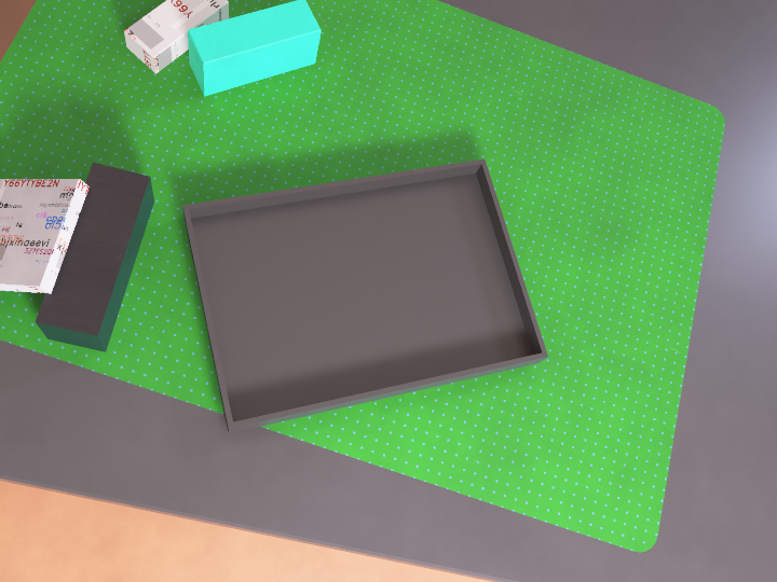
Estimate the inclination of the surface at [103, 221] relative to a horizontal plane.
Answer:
Around 0°.
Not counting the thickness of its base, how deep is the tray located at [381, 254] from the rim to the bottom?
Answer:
Around 1.6 centimeters.
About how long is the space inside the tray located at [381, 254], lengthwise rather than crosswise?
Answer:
Around 22.1 centimeters.
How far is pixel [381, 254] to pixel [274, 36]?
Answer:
Around 17.8 centimeters.
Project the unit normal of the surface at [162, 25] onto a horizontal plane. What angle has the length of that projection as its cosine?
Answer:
Around 90°.
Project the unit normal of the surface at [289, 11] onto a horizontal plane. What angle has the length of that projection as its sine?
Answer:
Around 0°.
